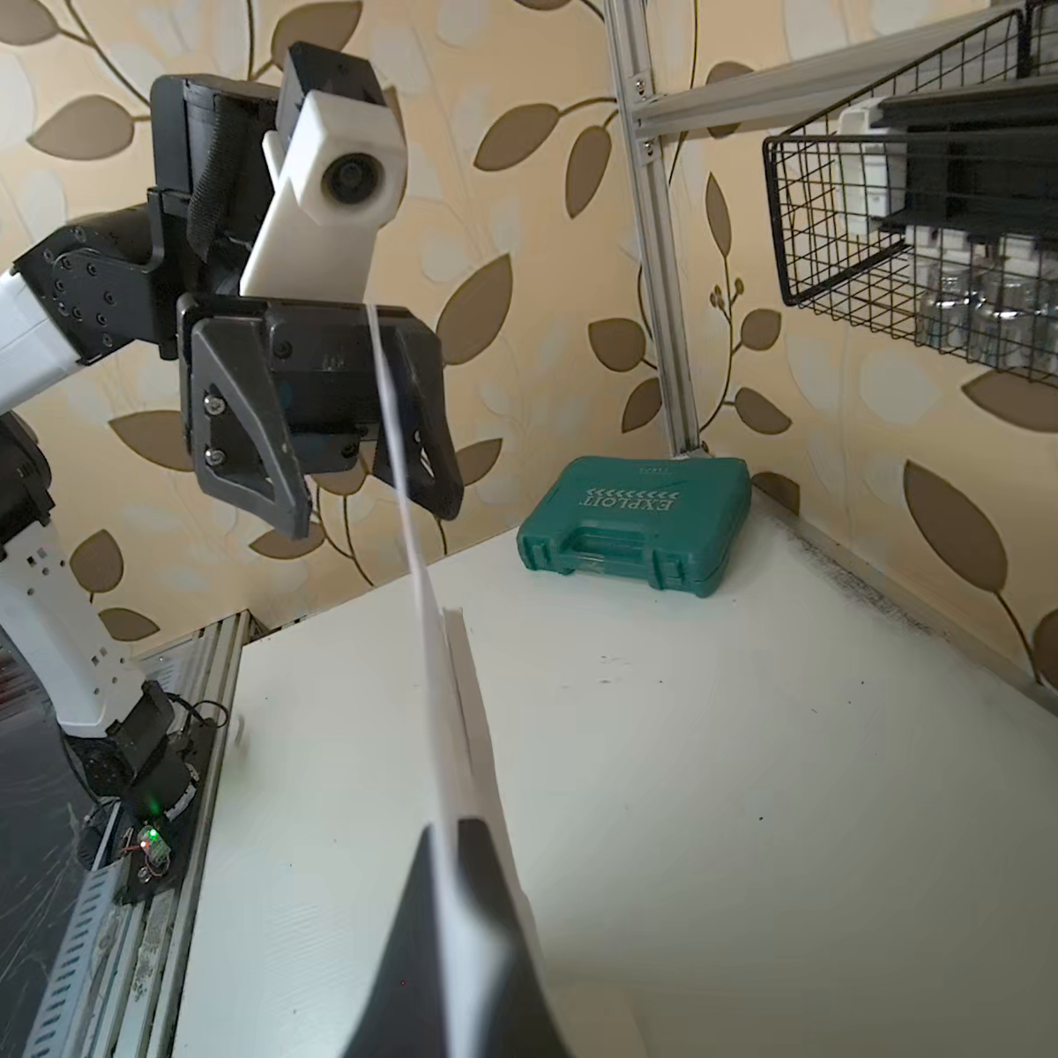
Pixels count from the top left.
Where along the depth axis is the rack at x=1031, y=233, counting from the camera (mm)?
204 millimeters

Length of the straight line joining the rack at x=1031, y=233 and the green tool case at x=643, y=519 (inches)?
19.4 inches

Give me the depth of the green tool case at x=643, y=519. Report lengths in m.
0.686 meters

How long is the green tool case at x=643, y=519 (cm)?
24.0 centimeters

